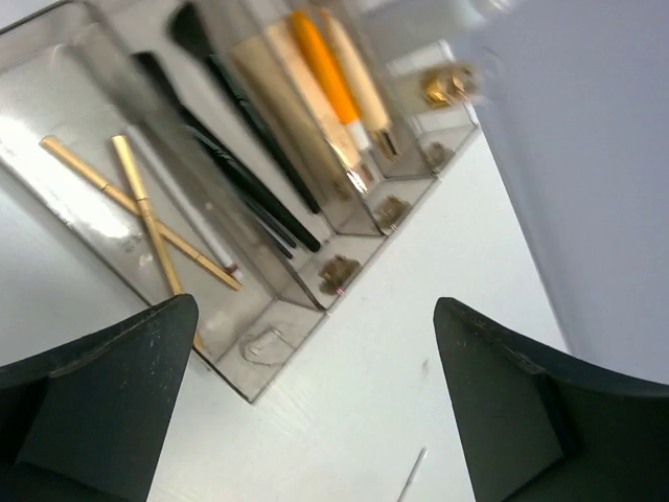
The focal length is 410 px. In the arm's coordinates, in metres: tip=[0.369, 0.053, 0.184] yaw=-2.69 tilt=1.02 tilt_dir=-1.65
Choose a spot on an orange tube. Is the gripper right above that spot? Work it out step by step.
Orange tube: at (327, 66)
Going straight down, the gripper lands at: (168, 272)
Offset right in the picture: about 0.109 m
Offset up in the picture: about 0.152 m
Picture right, in the arm's axes = (cos(yaw), sin(yaw)) = (cos(-2.69), sin(-2.69)) = (-0.900, -0.436)
Picture up, in the arm's axes = (-sin(yaw), cos(yaw)) = (0.436, -0.900)
Move = offset right * picture right + offset up * picture up = 0.109 * (-0.900, -0.436) + 0.152 * (0.436, -0.900) = (-0.032, -0.184) m
New position = tip + move = (0.369, 0.053) + (-0.032, -0.184) = (0.337, -0.131) m
Length of the move = sqrt((-0.032)^2 + (-0.184)^2) = 0.187 m
Lined up (within 0.02 m)? 0.187 >= 0.02, so no
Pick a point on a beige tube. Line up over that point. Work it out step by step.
Beige tube: at (283, 109)
Going straight down, the gripper lands at: (168, 272)
Offset right in the picture: about 0.081 m
Offset up in the picture: about 0.120 m
Picture right, in the arm's axes = (cos(yaw), sin(yaw)) = (cos(-2.69), sin(-2.69)) = (-0.900, -0.436)
Picture up, in the arm's axes = (-sin(yaw), cos(yaw)) = (0.436, -0.900)
Move = offset right * picture right + offset up * picture up = 0.081 * (-0.900, -0.436) + 0.120 * (0.436, -0.900) = (-0.021, -0.143) m
New position = tip + move = (0.369, 0.053) + (-0.021, -0.143) = (0.348, -0.090) m
Length of the move = sqrt((-0.021)^2 + (-0.143)^2) = 0.145 m
Lined up already (within 0.02 m)? 0.145 >= 0.02, so no
